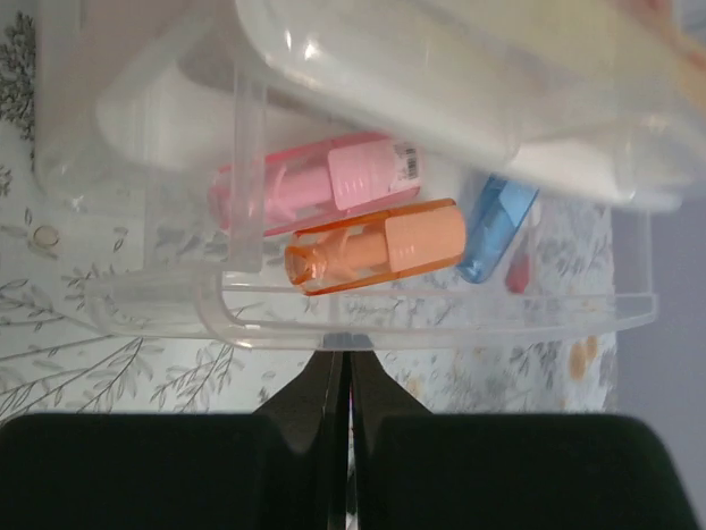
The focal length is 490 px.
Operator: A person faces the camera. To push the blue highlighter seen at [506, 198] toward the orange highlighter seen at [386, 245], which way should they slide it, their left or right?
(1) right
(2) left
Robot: (1)
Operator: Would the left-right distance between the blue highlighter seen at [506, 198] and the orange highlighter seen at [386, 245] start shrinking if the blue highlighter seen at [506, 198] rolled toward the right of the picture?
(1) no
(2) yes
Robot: (1)
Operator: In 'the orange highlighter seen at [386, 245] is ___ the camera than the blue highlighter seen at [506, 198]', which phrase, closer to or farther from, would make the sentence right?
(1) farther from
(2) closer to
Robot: (2)
